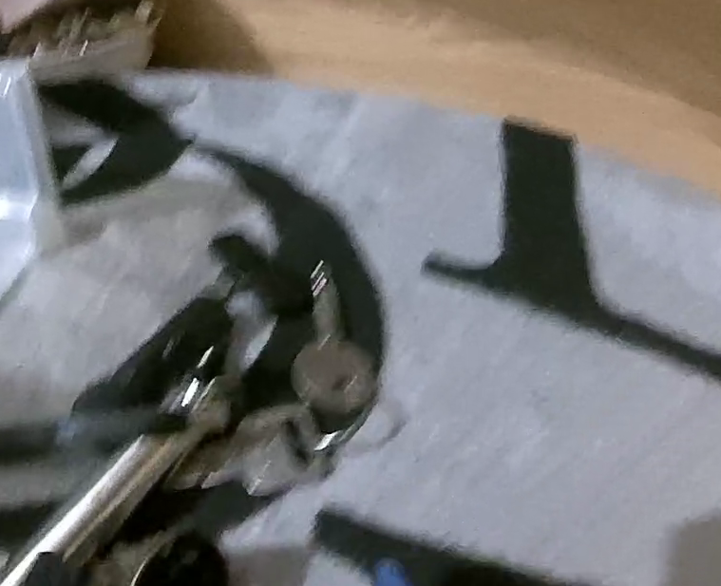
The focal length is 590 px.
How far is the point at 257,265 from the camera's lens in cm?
20.3

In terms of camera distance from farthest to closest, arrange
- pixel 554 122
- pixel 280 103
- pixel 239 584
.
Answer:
pixel 554 122 → pixel 280 103 → pixel 239 584

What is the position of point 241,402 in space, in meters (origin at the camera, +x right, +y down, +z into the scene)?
(-0.034, 0.031, 0.164)

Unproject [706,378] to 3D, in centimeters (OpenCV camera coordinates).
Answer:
(14.0, 2.4, 20.4)

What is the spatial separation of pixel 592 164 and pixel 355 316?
0.18 metres

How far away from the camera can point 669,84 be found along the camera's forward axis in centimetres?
32.6

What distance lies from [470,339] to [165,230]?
0.398 ft

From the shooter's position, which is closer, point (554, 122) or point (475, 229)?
point (475, 229)

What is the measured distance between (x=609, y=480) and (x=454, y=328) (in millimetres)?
72

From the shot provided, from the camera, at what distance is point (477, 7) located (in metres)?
0.33

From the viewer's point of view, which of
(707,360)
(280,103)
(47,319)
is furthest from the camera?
(280,103)

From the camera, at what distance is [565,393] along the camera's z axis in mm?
187

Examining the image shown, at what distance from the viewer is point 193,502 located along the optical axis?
0.14 metres

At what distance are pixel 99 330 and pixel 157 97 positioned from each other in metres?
0.17

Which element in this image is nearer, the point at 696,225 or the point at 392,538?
the point at 392,538

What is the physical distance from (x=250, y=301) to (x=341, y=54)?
0.23 m

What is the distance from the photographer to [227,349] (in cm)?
17.5

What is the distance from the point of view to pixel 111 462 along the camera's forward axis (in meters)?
0.13

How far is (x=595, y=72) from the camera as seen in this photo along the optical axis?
33.7 cm

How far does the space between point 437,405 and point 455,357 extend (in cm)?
2.2

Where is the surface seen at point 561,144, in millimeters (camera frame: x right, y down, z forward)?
(112, -84, 303)

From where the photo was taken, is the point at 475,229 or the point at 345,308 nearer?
the point at 345,308

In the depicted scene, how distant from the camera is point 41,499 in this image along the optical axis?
13.3 centimetres
